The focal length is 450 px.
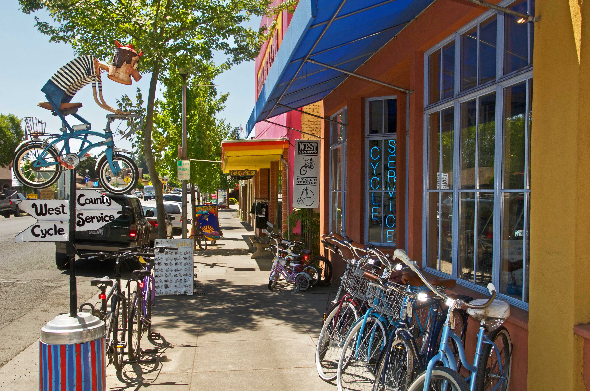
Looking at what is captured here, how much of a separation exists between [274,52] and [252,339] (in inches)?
536

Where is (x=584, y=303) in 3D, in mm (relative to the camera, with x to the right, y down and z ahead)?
(1855, 693, 2914)

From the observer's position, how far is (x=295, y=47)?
457cm

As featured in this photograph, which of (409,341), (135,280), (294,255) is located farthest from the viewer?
(294,255)

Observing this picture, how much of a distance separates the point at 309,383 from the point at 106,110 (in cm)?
342

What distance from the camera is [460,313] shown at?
368 cm

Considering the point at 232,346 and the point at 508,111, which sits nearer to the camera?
the point at 508,111

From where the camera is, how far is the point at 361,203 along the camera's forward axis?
802 cm

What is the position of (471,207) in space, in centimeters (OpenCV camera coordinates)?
(173, 12, 446)

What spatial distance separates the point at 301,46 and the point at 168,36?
6.07 meters

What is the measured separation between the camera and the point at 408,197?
6.03 m

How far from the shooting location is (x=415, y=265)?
341 cm

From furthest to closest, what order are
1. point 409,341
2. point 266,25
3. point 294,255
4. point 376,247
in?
point 266,25
point 294,255
point 376,247
point 409,341

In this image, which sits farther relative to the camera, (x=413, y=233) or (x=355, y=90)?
(x=355, y=90)

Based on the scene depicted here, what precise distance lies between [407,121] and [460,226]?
3.09 meters

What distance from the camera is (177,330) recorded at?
619 cm

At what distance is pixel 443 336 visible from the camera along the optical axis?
3111 mm

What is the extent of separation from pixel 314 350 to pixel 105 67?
3.88 meters

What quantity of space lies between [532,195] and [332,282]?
6.36 meters

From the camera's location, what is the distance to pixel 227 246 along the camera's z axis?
1681cm

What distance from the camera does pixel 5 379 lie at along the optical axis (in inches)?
180

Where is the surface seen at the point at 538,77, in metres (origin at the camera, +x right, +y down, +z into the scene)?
(1.72, -0.83, 3.21)

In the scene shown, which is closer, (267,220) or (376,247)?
(376,247)
